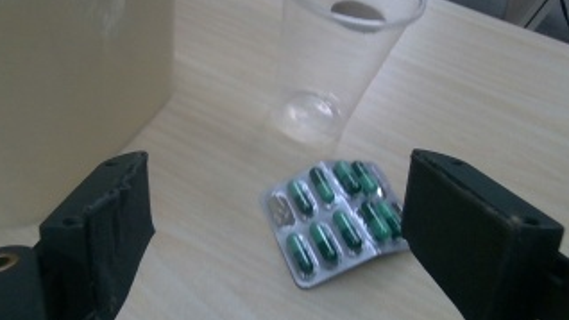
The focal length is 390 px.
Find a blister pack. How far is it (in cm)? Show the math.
Position in the image: (331, 208)
Opposite edges: (315, 165), (355, 265)
Apparent span = √((355 − 315)² + (265 − 165)²) = 108 px
True span ≈ 5.4 cm
Depth = focal length × true span / apparent span = 390 × 5.4 / 108 = 19.5 cm
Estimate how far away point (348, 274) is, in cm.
19.5
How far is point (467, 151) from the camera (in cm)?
25.4
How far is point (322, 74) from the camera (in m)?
0.20
